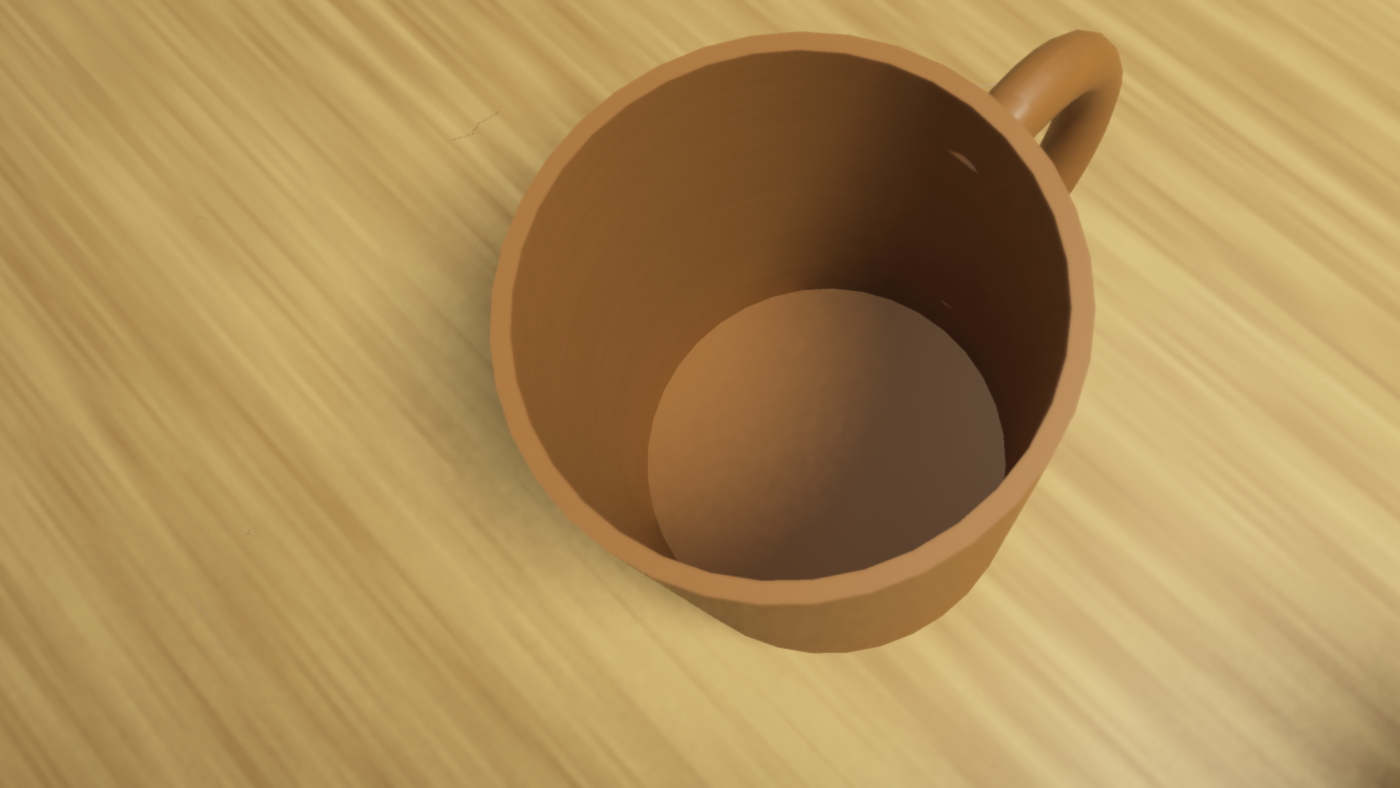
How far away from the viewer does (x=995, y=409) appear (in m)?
0.256

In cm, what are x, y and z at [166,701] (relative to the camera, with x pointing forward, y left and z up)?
(27.1, 12.0, -6.9)

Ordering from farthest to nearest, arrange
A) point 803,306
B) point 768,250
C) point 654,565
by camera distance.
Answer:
point 803,306 > point 768,250 > point 654,565

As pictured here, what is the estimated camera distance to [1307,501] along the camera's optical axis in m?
0.245

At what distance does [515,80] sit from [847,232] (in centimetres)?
10.9

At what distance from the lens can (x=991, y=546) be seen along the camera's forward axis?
184 mm

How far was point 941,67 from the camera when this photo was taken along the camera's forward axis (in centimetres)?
17.0

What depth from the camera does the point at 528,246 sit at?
17.5 cm

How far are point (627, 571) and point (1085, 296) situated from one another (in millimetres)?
134

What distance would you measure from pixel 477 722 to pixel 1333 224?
21.3cm

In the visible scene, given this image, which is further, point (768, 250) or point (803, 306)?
point (803, 306)

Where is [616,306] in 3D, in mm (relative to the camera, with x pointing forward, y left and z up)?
(219, 15, 16)

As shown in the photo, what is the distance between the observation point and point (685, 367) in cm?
26.9

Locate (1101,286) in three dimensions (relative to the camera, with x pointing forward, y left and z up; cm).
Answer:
(26.4, -8.8, 2.3)

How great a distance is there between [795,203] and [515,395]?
81 mm

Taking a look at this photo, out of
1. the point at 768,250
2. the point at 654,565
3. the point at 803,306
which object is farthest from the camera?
the point at 803,306

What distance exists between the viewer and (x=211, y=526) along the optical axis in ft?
0.921

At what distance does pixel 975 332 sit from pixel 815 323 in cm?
3.9

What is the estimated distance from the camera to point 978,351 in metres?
0.249

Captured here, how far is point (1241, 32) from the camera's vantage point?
0.274 m

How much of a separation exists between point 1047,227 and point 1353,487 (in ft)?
0.399

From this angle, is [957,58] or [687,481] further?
[957,58]
